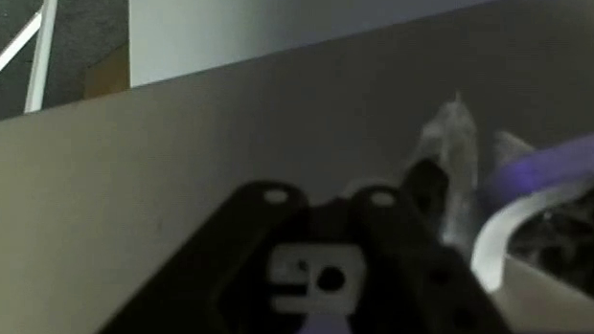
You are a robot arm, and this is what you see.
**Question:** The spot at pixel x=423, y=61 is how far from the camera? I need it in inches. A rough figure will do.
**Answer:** 8 in.

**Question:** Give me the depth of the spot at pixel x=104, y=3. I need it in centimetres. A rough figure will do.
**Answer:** 120 cm.

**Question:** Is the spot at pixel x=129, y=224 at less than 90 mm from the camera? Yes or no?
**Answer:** No.

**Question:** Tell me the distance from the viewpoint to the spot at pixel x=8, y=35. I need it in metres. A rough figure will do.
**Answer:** 1.21 m.

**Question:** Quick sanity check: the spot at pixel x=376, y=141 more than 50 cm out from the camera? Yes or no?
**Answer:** No.

